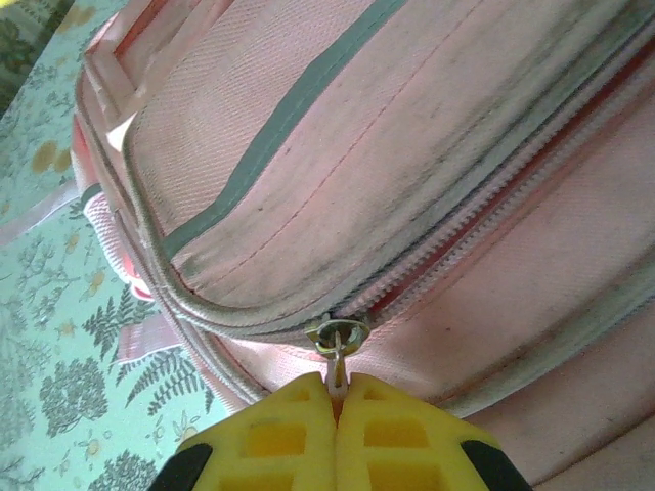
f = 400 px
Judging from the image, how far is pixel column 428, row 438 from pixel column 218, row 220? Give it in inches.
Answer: 3.5
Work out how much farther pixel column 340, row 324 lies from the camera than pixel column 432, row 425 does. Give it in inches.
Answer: 1.0
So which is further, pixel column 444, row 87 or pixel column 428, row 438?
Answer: pixel column 444, row 87
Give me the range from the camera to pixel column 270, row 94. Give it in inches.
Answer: 5.4
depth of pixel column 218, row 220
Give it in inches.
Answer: 5.0
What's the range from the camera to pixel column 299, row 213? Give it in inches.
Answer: 4.5
